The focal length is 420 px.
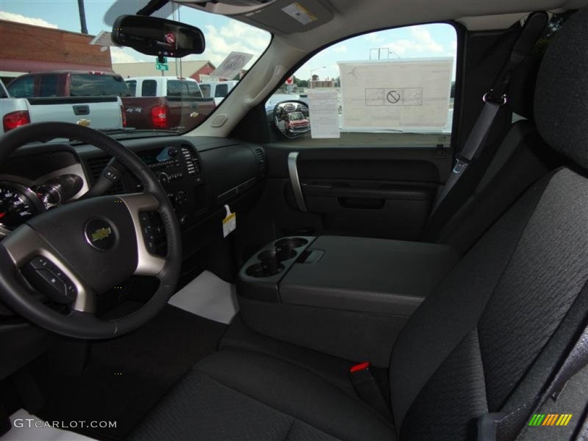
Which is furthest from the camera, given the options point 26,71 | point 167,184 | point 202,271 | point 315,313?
point 202,271

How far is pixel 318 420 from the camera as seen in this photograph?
94cm

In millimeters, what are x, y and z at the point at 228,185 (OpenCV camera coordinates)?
(-322, -170, 2070)

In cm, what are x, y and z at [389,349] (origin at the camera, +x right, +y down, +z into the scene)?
(28, 37, 122)

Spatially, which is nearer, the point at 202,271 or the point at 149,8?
the point at 149,8

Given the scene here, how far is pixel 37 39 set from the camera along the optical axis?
2.10 meters

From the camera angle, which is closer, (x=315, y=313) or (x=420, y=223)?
(x=315, y=313)

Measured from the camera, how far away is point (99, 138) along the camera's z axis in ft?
3.45

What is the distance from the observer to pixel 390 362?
3.50 ft

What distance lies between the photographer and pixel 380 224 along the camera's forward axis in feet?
7.54

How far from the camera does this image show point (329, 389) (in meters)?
1.06

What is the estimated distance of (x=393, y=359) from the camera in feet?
3.41

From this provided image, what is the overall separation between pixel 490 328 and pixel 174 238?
817 millimetres

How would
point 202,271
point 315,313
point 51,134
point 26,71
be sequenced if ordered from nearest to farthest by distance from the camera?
point 51,134 < point 315,313 < point 26,71 < point 202,271

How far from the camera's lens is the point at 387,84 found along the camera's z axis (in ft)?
6.84

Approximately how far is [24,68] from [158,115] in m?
0.63

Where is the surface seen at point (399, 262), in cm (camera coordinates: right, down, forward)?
(36, 14, 144)

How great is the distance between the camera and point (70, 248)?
0.93 meters

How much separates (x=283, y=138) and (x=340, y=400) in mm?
1838

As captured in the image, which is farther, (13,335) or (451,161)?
(451,161)

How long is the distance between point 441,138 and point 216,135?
1209 mm

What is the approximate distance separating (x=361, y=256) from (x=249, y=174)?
0.97 meters

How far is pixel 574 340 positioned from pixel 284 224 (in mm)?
2090
